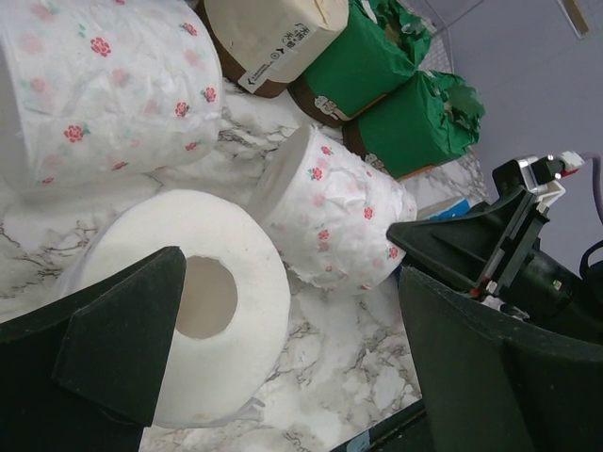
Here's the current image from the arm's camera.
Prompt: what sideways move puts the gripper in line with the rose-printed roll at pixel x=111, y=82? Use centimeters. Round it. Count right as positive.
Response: -9

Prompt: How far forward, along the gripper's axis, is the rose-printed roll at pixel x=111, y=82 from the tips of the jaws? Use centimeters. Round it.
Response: 10

